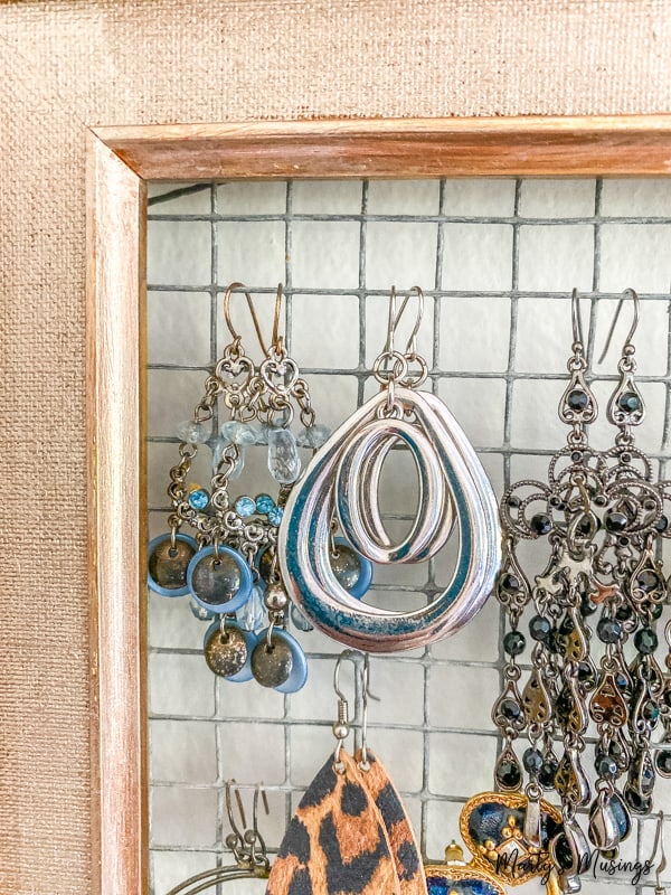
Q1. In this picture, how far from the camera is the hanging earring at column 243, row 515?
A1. 21.0 cm

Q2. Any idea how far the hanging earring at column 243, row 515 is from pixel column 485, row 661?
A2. 5.3 cm

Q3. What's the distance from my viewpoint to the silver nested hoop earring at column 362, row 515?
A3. 20.5 cm

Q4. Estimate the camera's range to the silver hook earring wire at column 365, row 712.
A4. 21.7 cm

